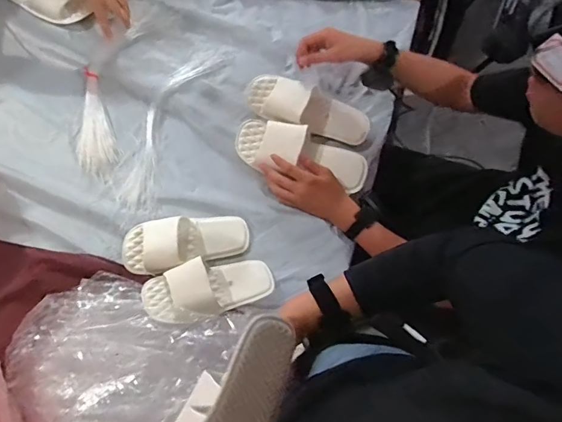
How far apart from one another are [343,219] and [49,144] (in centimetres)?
59.2

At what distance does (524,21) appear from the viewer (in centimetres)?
48.2

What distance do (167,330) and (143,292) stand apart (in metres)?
0.082

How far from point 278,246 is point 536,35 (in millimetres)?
495

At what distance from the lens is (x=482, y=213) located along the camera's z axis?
2.905 feet

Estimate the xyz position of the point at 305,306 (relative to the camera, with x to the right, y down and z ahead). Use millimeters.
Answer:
(27, 108, 482)

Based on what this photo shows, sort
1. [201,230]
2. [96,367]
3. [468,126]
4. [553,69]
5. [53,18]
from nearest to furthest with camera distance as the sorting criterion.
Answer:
[553,69]
[96,367]
[201,230]
[53,18]
[468,126]

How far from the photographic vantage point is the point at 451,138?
1.644 meters

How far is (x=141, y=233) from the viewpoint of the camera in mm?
763

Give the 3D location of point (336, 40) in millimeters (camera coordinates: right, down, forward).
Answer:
(108, -337, 846)

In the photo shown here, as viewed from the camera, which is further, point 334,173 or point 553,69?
point 334,173

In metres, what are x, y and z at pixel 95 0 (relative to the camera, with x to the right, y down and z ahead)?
(-0.381, -0.431, 0.840)

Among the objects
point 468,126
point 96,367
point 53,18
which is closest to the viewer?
point 96,367

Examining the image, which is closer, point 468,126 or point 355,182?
point 355,182

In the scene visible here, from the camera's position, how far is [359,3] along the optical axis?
0.986 metres

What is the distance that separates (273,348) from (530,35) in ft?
1.446

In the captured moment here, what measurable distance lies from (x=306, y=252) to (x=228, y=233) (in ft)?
0.506

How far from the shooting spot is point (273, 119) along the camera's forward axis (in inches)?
33.86

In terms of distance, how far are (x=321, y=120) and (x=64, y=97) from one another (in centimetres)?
52.8

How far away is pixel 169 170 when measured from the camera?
2.720ft

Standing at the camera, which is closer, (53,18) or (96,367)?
(96,367)

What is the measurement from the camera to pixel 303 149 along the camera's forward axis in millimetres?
824

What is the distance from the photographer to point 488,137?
1.519 m
